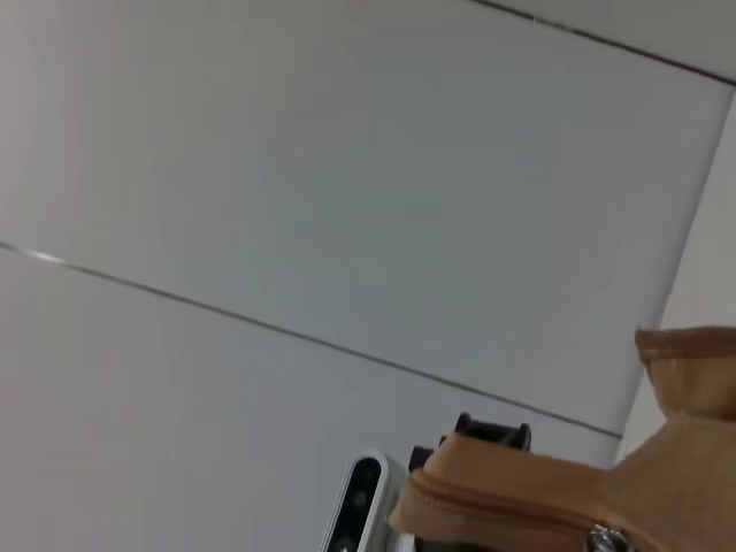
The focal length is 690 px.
real distance the point at (128, 321) to the point at (140, 99): 24cm
depth at the point at (677, 276): 75cm
distance from the point at (209, 41) to the point at (562, 274): 45cm
camera range to the point at (562, 274): 76cm
